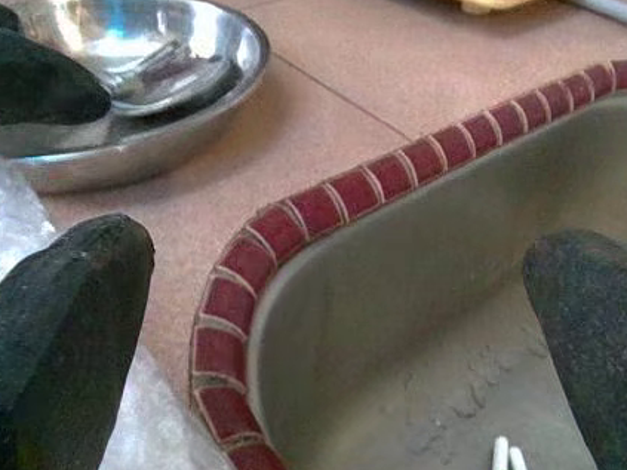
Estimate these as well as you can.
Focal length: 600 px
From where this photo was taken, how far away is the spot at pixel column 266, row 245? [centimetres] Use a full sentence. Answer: The estimated depth of the spot at pixel column 266, row 245 from the camera is 21.2 cm.
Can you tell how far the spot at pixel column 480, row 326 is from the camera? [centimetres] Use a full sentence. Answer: The distance from the camera to the spot at pixel column 480, row 326 is 35.3 cm.
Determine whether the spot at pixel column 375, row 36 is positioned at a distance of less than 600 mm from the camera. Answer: Yes
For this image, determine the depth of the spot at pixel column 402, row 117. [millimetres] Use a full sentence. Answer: Relative to the camera, the spot at pixel column 402, row 117 sits at a depth of 275 mm.
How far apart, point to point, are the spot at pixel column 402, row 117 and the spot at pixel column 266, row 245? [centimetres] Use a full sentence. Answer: The vector from the spot at pixel column 402, row 117 to the spot at pixel column 266, row 245 has a length of 10.3 cm.
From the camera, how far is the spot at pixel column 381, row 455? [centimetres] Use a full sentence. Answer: Seen from the camera, the spot at pixel column 381, row 455 lies at a depth of 30.9 cm.
